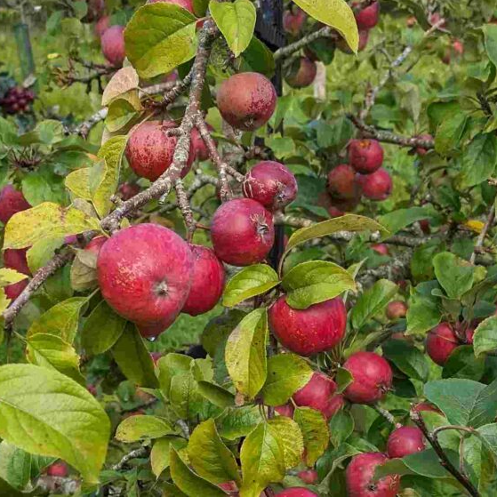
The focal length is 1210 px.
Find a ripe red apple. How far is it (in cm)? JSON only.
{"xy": [146, 276], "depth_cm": 79.3}
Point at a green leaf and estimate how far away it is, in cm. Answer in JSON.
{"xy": [44, 414], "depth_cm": 72.4}
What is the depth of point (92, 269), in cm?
82.8
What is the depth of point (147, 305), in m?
0.804
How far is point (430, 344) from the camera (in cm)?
114.4
